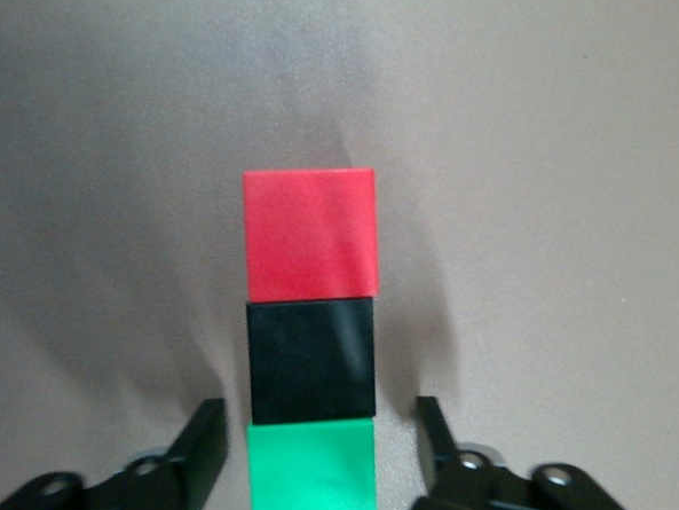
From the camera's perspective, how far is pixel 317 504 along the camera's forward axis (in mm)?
120

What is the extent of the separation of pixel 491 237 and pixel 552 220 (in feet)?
0.078

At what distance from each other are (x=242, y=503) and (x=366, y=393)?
0.076 metres

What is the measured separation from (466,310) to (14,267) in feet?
0.509

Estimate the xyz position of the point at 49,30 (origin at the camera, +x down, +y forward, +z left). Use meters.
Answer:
(-0.073, 0.145, 0.094)

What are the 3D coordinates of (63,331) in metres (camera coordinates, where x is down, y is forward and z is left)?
(0.026, 0.151, 0.093)

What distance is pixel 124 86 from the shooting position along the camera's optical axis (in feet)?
0.483

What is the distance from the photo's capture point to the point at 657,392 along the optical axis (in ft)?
0.542

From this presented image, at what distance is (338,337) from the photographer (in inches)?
4.70

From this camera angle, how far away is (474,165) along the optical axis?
0.510 feet

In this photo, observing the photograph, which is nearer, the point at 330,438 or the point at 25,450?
the point at 330,438

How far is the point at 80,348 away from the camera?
152 mm

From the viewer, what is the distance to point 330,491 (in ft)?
0.394

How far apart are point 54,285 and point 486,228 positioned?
0.491ft

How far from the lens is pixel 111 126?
0.148 metres

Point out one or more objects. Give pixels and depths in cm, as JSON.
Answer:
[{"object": "black cube", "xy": [310, 361], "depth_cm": 11.9}, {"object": "green cube", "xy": [310, 472], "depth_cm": 11.9}]

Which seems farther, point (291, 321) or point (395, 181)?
point (395, 181)
